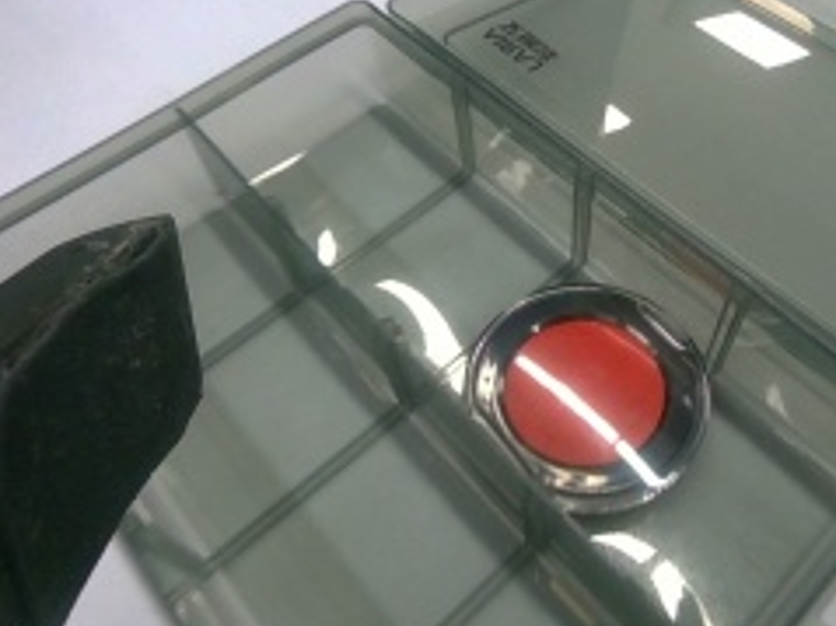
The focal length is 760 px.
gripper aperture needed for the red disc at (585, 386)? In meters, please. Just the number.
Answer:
0.038
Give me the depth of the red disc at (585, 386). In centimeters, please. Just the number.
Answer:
19.4
